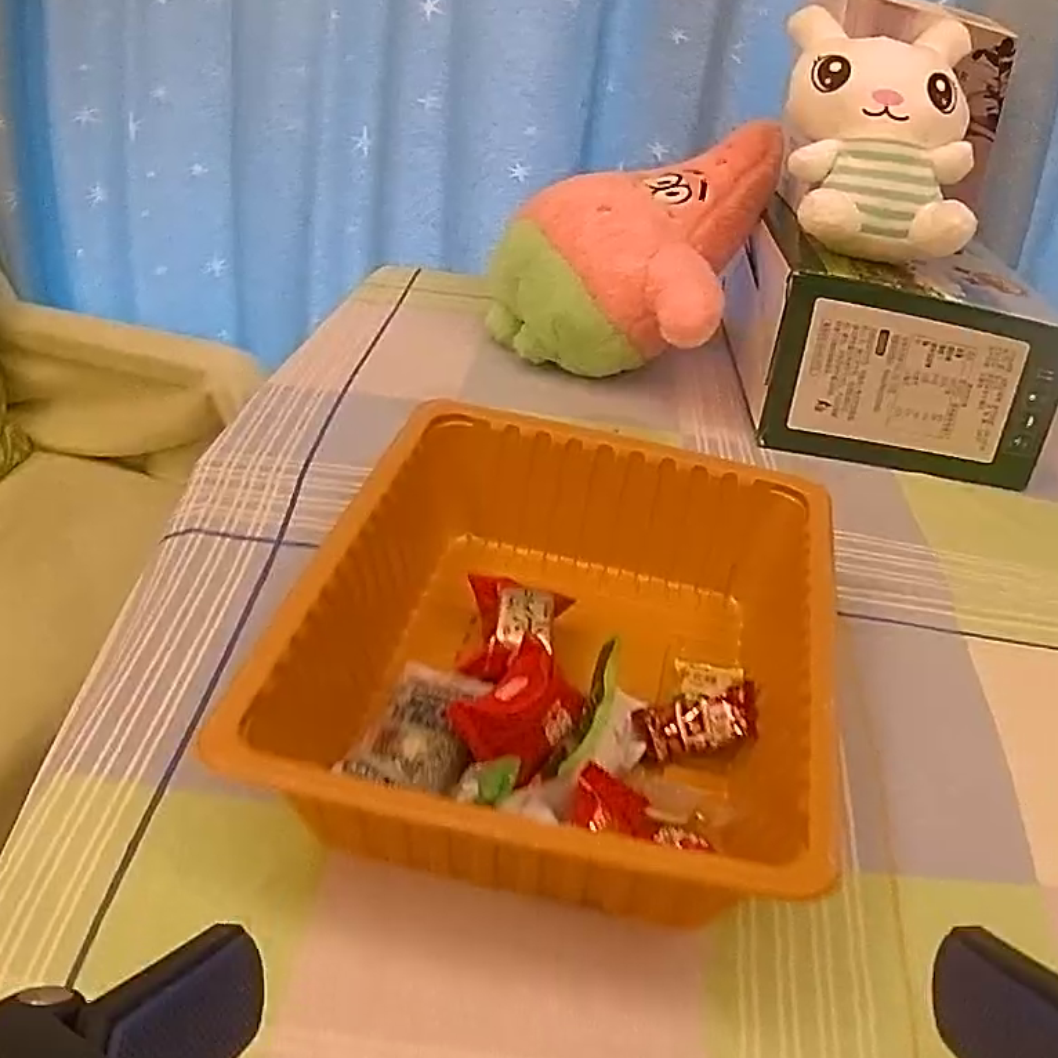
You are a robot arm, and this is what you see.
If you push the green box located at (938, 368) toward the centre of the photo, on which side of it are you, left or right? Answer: right
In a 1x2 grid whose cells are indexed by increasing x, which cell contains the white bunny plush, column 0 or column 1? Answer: column 1
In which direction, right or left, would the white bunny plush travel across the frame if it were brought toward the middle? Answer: left
